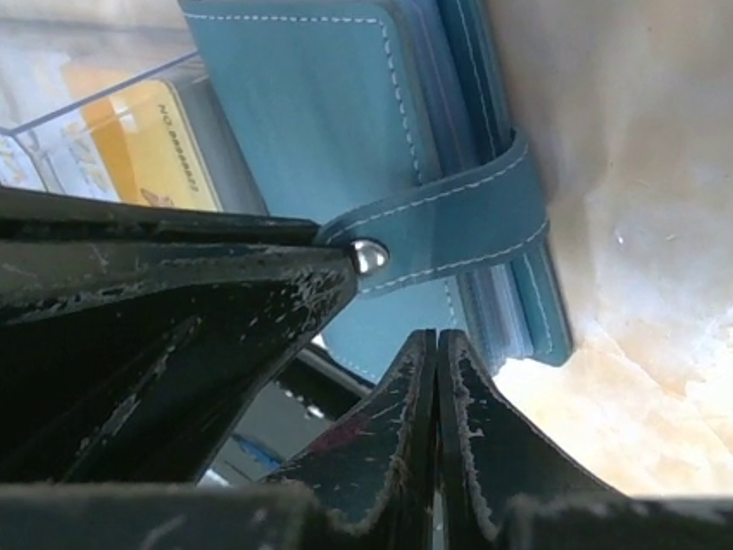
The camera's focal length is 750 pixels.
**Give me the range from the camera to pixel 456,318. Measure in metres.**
0.163

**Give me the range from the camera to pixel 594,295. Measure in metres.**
0.162

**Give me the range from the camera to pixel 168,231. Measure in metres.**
0.122

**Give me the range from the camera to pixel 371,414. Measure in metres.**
0.099

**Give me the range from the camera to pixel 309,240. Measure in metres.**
0.143

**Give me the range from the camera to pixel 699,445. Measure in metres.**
0.165

